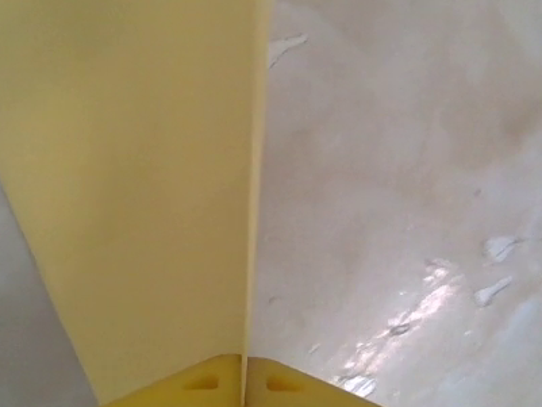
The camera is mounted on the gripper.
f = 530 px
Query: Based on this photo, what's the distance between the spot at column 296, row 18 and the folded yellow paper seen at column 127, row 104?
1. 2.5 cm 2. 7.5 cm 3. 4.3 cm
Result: 3
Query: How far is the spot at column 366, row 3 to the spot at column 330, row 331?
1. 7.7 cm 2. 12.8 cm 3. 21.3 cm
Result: 1
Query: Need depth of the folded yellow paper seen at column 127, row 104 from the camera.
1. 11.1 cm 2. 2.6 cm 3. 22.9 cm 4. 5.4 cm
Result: 1
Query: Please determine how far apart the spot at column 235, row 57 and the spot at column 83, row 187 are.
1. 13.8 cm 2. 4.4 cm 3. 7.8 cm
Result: 2
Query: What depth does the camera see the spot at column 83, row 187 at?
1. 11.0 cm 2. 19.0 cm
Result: 1
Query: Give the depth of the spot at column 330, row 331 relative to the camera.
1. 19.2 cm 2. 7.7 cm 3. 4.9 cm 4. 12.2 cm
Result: 4
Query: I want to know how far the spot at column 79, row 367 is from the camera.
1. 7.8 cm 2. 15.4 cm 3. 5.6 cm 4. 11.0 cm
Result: 4
